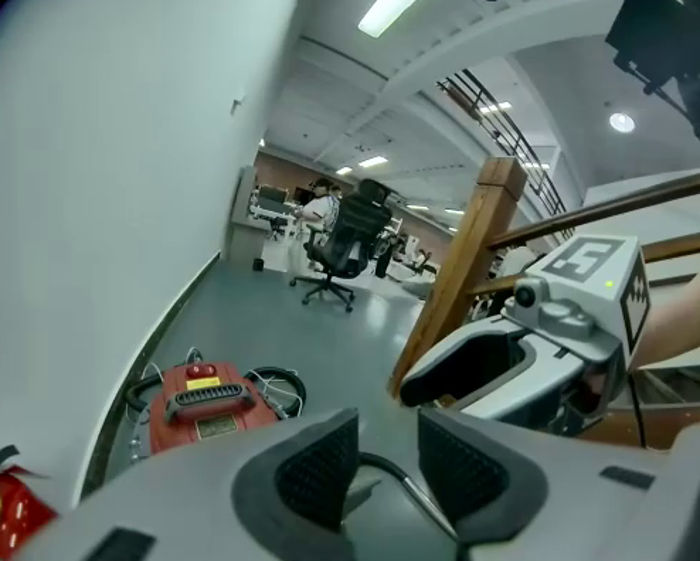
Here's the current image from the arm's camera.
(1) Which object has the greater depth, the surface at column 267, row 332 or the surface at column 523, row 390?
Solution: The surface at column 267, row 332 is deeper.
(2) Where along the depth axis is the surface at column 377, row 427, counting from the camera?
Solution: Looks like 0.81 m.
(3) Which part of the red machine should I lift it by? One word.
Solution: Handle
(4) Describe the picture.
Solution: A wide-angle view past gripper jaws shows an indoor workspace with a red machine on the floor, a black office chair, a wooden railing, another gripper with square markers, and people in the background.
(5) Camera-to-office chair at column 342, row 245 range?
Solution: About 1.83 m from the camera.
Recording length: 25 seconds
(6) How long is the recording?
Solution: The recording is 25 seconds long.
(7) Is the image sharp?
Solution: It's somewhat soft, especially in the background, with wide-angle distortion.
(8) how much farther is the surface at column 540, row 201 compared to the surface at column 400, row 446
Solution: 2.70 m.
